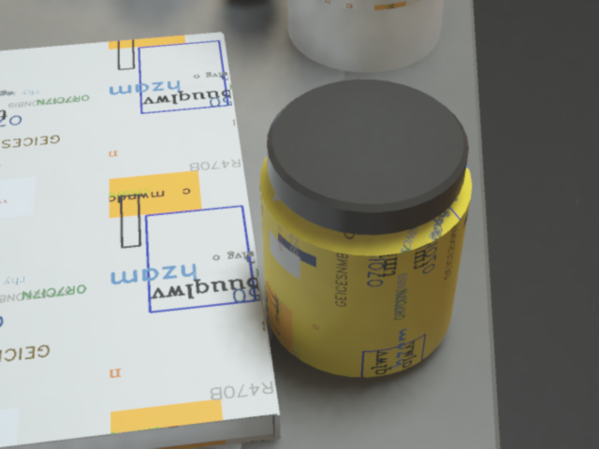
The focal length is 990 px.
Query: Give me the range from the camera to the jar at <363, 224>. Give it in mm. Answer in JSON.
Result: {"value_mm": 336}
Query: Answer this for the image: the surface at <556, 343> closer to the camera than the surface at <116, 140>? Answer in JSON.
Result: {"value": false}
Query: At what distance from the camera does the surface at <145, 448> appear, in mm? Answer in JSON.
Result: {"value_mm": 375}
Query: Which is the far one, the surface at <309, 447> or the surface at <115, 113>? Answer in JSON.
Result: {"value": "surface at <115, 113>"}
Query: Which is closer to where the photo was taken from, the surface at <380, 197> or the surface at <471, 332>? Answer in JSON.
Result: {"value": "surface at <380, 197>"}
